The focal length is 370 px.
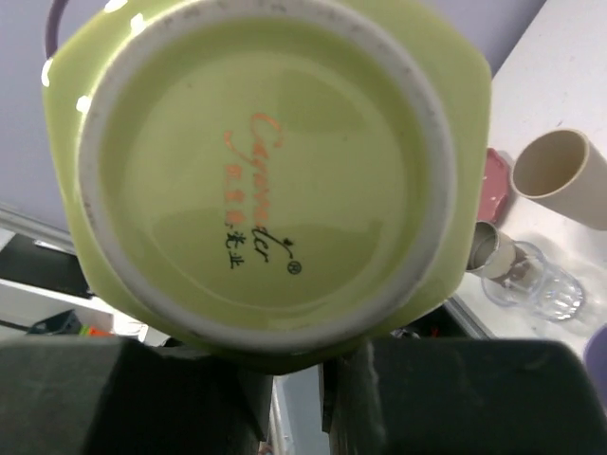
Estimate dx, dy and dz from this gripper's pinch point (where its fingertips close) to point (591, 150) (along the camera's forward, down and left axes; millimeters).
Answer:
(232, -97, -296)

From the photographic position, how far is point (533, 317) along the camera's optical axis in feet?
1.613

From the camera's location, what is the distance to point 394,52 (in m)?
0.059

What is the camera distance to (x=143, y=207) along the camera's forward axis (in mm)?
68

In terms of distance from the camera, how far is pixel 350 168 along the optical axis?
66 mm

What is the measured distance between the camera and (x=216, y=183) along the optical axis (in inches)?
2.60

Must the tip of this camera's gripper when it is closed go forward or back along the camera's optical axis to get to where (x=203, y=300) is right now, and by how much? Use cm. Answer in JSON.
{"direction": "back", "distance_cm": 7.9}

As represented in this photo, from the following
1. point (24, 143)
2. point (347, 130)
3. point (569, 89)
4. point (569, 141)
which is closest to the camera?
point (347, 130)

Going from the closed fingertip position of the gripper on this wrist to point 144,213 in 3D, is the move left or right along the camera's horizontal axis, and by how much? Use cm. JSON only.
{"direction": "left", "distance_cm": 2.5}

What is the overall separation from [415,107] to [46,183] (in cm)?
81.0

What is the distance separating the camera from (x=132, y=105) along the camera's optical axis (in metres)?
0.063

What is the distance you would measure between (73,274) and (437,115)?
950mm

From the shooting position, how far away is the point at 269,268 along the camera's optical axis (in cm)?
7.0

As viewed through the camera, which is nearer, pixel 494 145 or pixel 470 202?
pixel 470 202

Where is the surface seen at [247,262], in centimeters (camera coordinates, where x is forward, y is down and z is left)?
(6.9, 0.7, 1.2)

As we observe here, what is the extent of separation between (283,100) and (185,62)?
1.7 cm

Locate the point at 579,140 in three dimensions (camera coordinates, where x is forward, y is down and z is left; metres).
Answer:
(0.409, -0.095, -0.299)

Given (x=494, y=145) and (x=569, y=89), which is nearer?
(x=569, y=89)

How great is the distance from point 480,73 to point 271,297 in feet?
0.185

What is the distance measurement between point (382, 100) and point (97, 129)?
0.049m

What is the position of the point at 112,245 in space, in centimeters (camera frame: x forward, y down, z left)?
(6.7, 0.3, 3.6)

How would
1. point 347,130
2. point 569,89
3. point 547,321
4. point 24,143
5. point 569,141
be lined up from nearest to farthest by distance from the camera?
point 347,130 < point 569,141 < point 547,321 < point 569,89 < point 24,143

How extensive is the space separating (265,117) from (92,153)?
3.0 centimetres

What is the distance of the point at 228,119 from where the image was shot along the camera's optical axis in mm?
64

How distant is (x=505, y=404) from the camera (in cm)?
3.0

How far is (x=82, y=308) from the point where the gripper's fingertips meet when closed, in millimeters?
3283

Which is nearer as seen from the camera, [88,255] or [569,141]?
[88,255]
